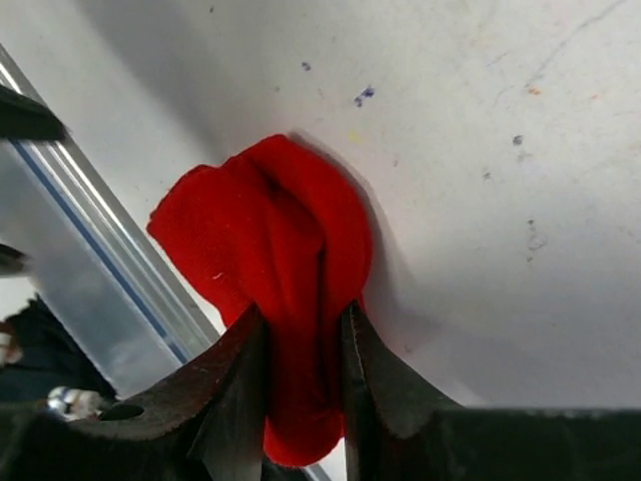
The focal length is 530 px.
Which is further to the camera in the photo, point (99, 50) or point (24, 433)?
point (99, 50)

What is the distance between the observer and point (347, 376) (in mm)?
113

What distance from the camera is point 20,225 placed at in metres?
0.486

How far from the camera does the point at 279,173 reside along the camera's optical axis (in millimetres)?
128

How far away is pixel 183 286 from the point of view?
0.261 metres

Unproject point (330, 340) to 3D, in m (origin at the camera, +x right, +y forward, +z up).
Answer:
(0.002, 0.130, -0.025)

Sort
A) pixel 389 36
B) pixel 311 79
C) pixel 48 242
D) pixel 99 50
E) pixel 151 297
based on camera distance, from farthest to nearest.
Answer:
pixel 48 242 → pixel 151 297 → pixel 99 50 → pixel 311 79 → pixel 389 36

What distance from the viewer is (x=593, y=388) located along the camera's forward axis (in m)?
0.107

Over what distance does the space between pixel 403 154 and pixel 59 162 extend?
0.237 metres

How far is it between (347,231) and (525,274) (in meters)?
0.041

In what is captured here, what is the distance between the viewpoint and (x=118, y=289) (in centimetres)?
34.0

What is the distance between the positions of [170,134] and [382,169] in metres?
0.092

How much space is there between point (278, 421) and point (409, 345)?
4.2 cm

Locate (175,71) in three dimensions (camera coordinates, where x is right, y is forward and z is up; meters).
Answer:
(-0.042, 0.153, 0.049)

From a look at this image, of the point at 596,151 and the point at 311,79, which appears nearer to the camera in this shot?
the point at 596,151

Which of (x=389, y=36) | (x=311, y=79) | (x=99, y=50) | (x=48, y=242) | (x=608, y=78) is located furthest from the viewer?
(x=48, y=242)

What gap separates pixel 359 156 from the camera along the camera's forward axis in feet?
0.388

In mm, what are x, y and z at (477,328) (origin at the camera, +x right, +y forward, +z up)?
(37, 123, -21)

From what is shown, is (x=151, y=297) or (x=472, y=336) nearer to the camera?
(x=472, y=336)

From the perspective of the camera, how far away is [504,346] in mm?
120

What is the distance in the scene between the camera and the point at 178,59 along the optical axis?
0.485 feet

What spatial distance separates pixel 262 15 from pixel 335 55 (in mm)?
21

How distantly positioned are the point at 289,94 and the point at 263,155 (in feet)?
0.053
